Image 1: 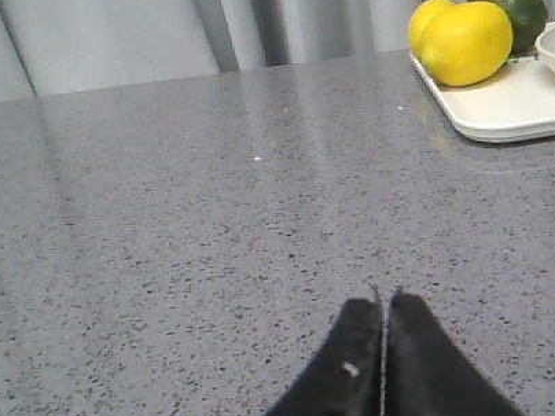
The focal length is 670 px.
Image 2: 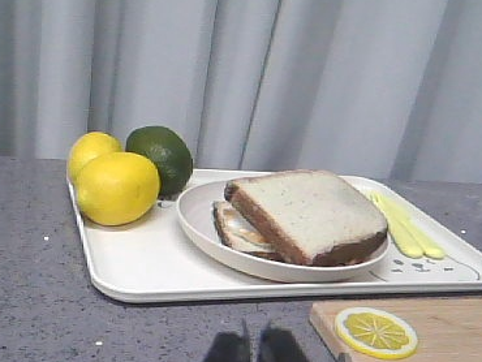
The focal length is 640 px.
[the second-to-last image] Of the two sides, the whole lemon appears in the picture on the right.
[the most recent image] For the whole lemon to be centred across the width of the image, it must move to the right.
